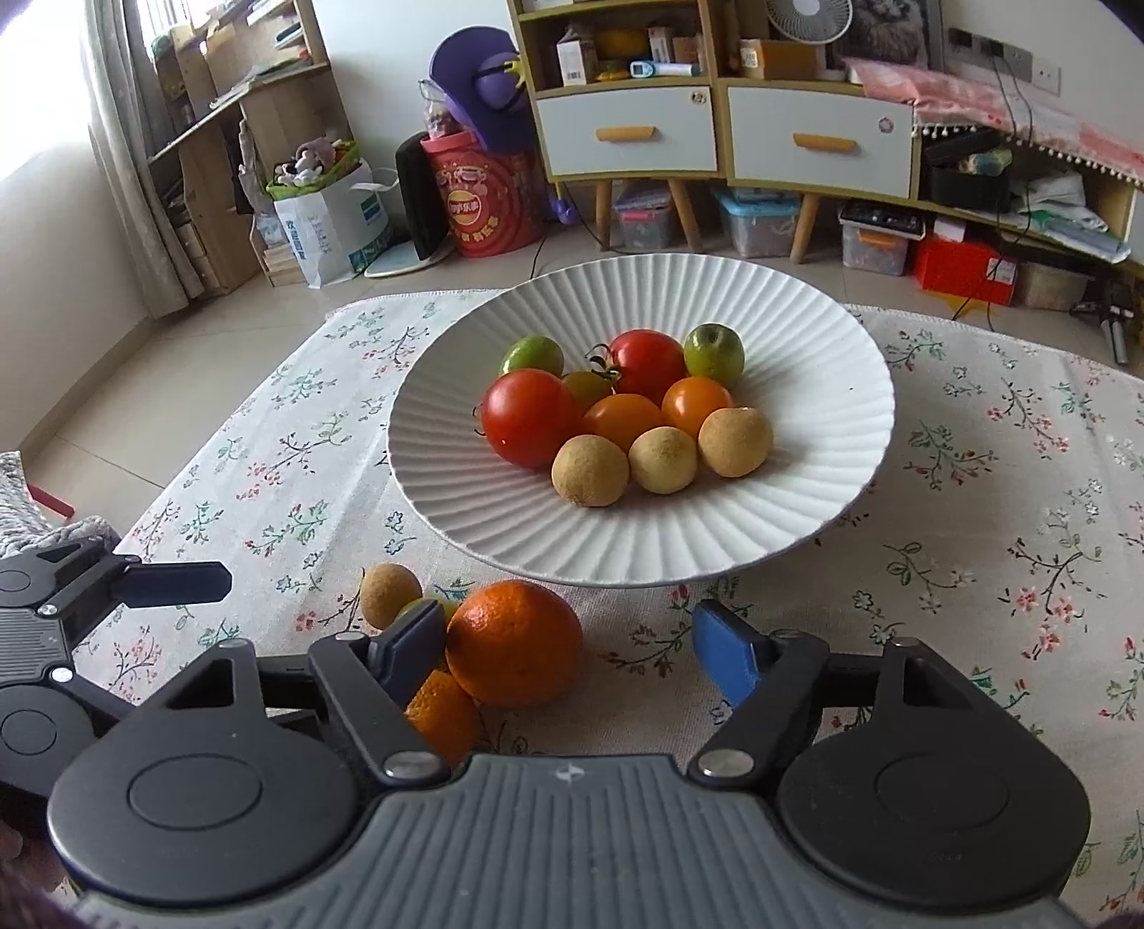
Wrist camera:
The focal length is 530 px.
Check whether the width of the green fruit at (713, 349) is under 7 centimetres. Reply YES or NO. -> YES
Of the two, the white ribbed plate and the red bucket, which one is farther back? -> The red bucket
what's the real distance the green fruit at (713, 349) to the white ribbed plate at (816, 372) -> 5 centimetres
